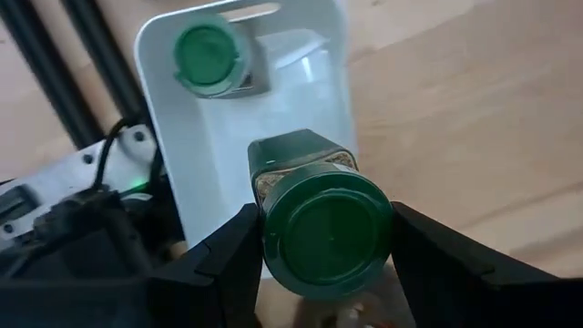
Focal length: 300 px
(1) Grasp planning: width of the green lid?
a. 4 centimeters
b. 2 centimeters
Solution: a
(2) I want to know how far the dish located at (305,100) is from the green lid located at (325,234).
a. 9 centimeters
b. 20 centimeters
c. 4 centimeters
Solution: b
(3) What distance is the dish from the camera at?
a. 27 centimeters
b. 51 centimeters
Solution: a
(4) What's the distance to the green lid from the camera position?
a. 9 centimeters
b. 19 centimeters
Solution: a
